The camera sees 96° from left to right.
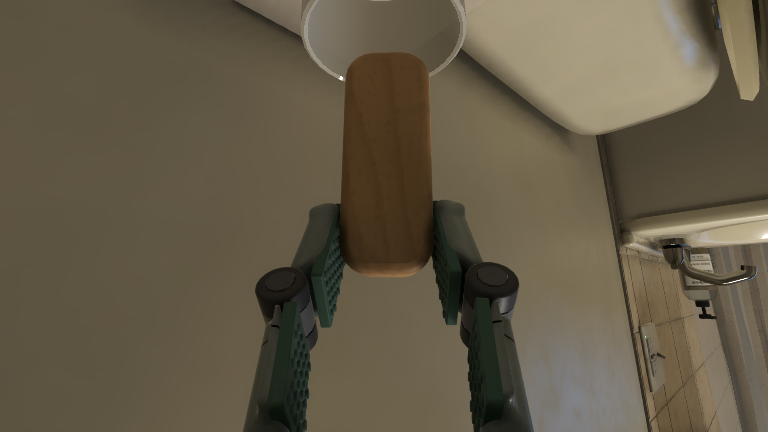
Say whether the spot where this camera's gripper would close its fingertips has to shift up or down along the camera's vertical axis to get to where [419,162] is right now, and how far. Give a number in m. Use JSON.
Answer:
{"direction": "up", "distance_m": 0.033}

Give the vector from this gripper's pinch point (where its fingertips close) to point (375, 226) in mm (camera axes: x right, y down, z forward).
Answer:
(-5, -8, -6)

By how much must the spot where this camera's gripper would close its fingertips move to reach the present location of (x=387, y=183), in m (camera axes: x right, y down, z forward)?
(0.000, -0.024, -0.002)

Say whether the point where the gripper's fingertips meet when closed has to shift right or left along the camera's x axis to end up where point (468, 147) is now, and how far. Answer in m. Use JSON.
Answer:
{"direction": "right", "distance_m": 0.092}

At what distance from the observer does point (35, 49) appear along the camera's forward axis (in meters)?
0.151

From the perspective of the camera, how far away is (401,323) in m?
0.267

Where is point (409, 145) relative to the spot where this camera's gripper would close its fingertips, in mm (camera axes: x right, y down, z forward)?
(9, -40, 1)

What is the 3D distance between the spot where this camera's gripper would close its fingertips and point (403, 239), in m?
0.010

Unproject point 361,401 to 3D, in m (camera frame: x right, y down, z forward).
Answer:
(-0.015, 0.122, 0.230)

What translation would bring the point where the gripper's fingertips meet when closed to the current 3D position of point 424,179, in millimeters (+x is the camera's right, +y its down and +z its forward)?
(14, -26, -2)

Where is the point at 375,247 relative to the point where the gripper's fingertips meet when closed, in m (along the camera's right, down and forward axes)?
(-0.004, 0.000, -0.007)

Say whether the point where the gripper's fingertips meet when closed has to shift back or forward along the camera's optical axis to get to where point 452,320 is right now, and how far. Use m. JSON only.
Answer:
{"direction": "back", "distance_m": 0.021}

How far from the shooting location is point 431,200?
13.4cm

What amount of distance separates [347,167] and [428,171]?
0.032m

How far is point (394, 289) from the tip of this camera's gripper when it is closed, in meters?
0.140

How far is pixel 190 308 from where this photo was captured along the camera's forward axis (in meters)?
0.172

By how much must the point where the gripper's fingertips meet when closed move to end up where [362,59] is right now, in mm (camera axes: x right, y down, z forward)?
(-10, -78, 11)

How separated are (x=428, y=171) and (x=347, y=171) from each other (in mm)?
32

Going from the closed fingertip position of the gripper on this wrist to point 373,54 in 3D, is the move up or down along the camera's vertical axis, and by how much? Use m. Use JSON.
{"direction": "up", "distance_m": 0.081}

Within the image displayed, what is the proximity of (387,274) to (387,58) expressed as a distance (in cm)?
9.0
